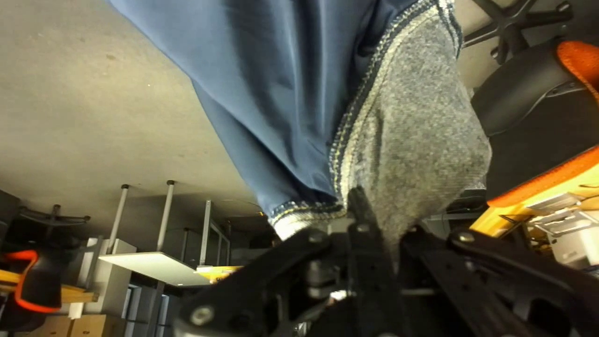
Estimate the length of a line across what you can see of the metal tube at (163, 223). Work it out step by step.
Actual size ≈ 69.6 cm
Endpoints: (159, 251), (171, 180)
Size in pixels = √((171 − 159)² + (251 − 180)²) = 72 px
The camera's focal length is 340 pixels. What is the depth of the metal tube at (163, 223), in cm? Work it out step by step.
Distance = focal length × actual size / size in pixels = 340 × 69.6 / 72 = 328.7 cm
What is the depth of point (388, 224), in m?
0.133
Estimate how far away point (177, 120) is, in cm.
253.8
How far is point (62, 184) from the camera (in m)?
3.413
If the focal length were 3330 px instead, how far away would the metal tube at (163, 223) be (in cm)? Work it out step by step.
Distance = focal length × actual size / size in pixels = 3330 × 69.6 / 72 = 3219.0 cm
